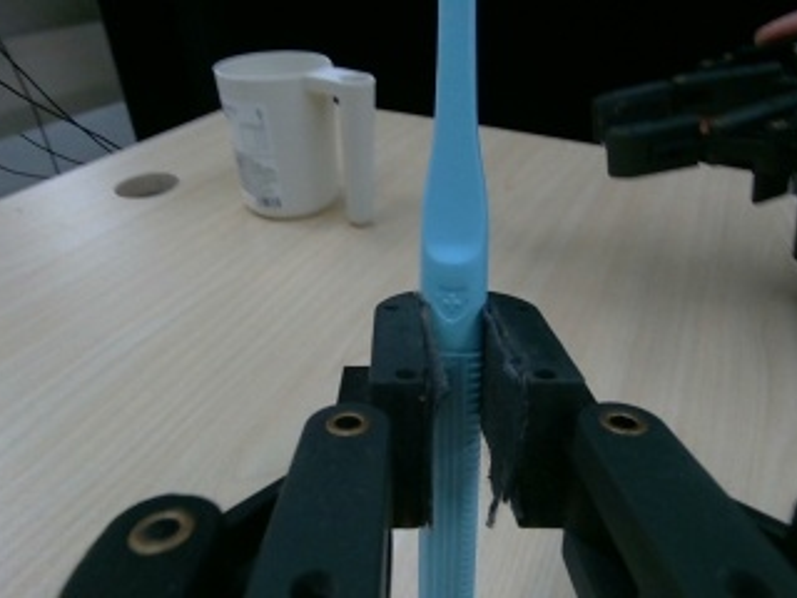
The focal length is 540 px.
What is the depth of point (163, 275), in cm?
32.9
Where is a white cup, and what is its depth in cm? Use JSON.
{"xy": [282, 85], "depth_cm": 32.6}
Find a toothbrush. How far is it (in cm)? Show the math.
Location: (454, 260)
Opposite edges: (421, 298), (483, 299)
Size in pixels = √((483 − 421)² + (299 − 298)²) = 62 px
Physical size ≈ 1.0 cm
Depth = focal length × physical size / size in pixels = 540 × 1.0 / 62 = 8.7 cm
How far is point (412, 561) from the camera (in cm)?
18.7
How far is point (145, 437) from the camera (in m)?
0.229
